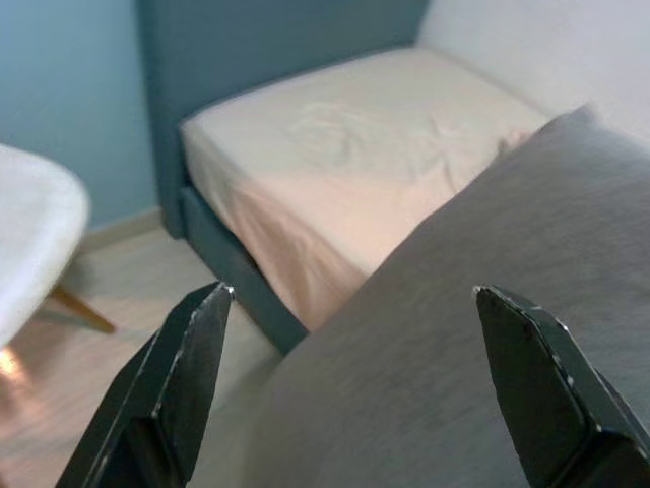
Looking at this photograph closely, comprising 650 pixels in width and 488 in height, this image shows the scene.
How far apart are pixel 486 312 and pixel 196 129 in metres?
0.804

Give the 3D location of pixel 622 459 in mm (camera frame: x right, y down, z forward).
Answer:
(47, 34, 65)

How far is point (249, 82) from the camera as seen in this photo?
0.909 m

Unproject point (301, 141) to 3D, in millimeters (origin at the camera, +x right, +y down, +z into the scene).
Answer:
(-43, -202, 811)

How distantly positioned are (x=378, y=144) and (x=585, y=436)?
2.596ft

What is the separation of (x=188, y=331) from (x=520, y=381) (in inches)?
2.75

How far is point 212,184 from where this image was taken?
82.0cm

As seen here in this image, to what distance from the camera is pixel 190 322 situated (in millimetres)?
83

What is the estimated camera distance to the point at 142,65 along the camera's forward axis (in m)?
0.819

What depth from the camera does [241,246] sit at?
84.6cm

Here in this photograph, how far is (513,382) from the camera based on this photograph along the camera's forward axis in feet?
0.297

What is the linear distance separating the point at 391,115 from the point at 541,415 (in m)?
0.872

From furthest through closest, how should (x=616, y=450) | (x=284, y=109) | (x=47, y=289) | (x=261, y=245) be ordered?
(x=284, y=109) > (x=261, y=245) > (x=47, y=289) > (x=616, y=450)

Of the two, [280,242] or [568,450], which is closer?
[568,450]

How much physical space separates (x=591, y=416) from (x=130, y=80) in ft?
3.142

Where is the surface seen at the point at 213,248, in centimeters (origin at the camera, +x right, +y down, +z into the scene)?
(-24.2, 0.7, 91.8)

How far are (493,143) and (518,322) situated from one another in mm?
879

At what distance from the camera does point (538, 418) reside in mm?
80

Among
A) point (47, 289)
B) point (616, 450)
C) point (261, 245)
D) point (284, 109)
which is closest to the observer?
point (616, 450)

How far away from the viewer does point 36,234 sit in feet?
1.809

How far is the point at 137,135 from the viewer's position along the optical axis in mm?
915

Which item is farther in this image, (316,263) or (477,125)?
(477,125)

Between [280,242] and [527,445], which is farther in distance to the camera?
[280,242]
